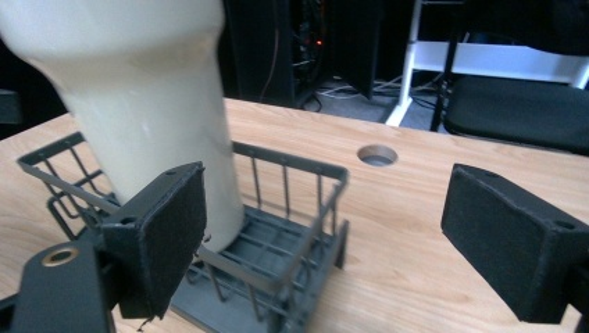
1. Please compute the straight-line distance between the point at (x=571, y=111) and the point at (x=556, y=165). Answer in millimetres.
Roughly 604 mm
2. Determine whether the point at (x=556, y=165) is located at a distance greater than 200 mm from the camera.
Yep
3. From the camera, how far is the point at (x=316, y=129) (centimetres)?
Roughly 44.8 cm
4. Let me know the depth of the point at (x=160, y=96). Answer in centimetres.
Roughly 13.8 cm
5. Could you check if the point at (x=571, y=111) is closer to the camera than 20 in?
Nope
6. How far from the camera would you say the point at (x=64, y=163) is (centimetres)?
Roughly 42.4 cm
